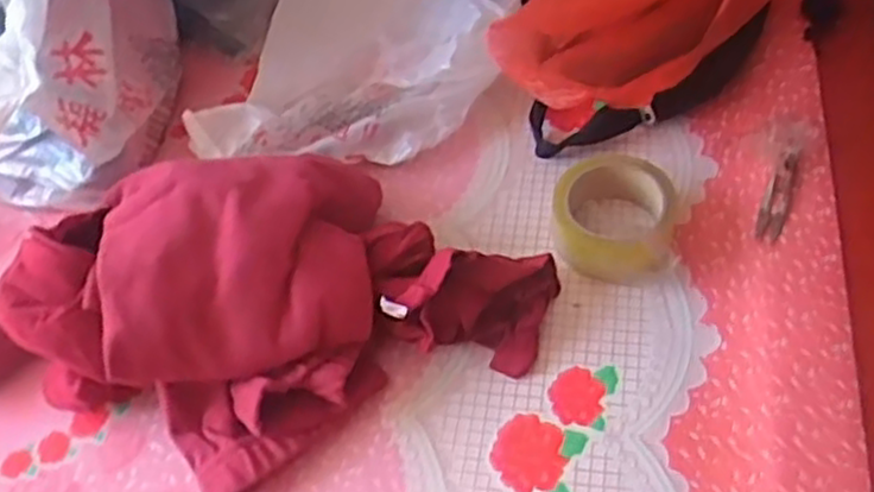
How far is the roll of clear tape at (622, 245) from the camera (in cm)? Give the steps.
Endpoints: (614, 153), (614, 283)
Actual span ≈ 10.6 cm
Apparent span = 283 − 153 = 130 px
Focal length ≈ 870 px
Depth = focal length × actual span ÷ apparent span = 870 × 10.6 ÷ 130 = 70.9 cm
